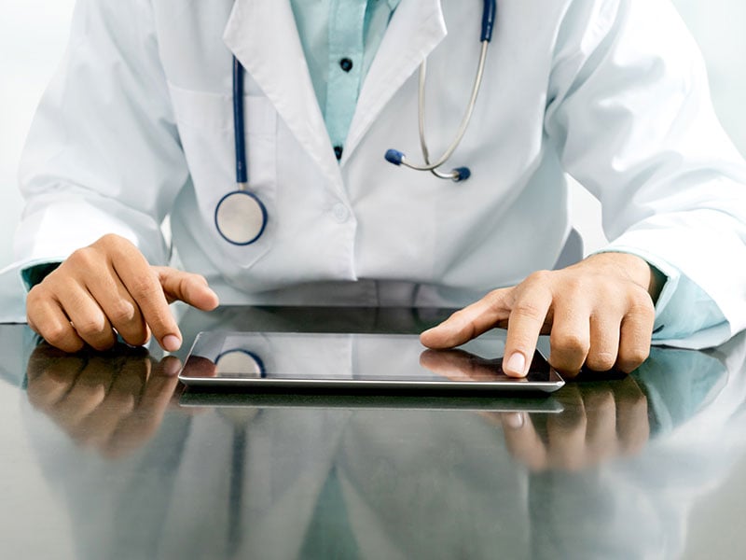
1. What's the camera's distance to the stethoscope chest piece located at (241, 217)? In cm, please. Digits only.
109
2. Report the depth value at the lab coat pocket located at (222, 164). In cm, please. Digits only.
111
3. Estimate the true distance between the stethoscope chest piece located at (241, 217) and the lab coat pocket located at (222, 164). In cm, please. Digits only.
5
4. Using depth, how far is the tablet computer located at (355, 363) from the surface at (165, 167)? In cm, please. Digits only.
40
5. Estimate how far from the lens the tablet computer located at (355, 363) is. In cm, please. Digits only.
83
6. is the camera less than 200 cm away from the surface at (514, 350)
Yes.
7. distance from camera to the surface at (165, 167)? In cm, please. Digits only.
116
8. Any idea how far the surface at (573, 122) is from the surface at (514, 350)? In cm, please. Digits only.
33
